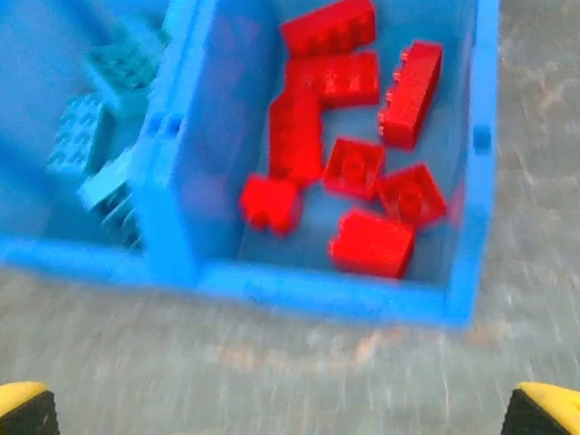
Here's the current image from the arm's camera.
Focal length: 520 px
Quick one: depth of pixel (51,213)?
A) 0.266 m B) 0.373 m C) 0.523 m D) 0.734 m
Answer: B)
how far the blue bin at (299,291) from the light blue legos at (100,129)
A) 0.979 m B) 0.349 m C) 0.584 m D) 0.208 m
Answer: D)
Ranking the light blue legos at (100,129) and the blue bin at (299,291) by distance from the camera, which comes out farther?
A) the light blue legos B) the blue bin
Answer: A)
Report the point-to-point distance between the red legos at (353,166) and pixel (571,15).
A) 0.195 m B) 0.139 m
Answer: A)
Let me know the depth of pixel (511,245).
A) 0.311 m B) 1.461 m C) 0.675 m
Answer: A)
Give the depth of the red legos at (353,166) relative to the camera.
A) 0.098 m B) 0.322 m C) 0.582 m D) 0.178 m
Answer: B)
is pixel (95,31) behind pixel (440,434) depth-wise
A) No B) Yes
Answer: B)
